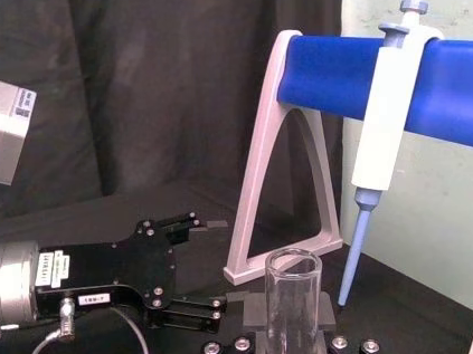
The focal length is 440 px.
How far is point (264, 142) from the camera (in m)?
0.474
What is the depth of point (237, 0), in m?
0.763
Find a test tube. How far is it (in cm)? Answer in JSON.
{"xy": [304, 277], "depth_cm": 13.2}
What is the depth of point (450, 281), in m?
0.827
